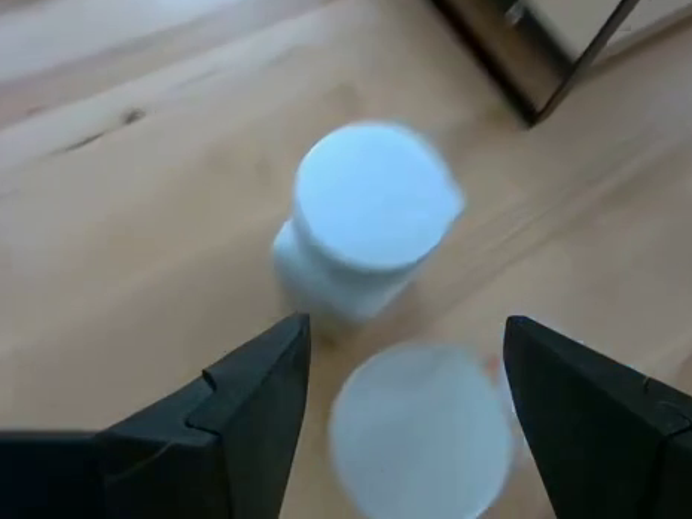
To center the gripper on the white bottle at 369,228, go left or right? Pretty sure it's left.
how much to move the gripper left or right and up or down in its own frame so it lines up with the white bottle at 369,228 Shift 0.4 inches left and 0.9 inches up.
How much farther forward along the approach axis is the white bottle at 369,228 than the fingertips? Close to 0.6 inches.
